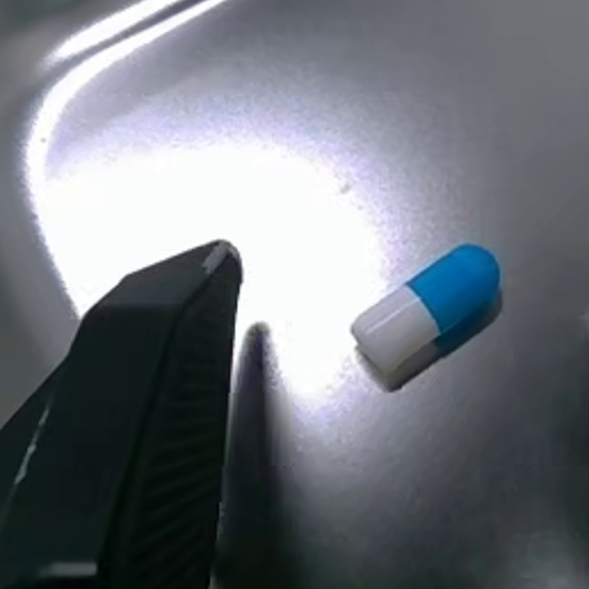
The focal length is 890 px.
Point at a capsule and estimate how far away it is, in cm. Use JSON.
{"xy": [439, 307], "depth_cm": 10.9}
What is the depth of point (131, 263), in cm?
11.7
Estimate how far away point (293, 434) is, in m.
0.11
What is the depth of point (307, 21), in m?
0.13
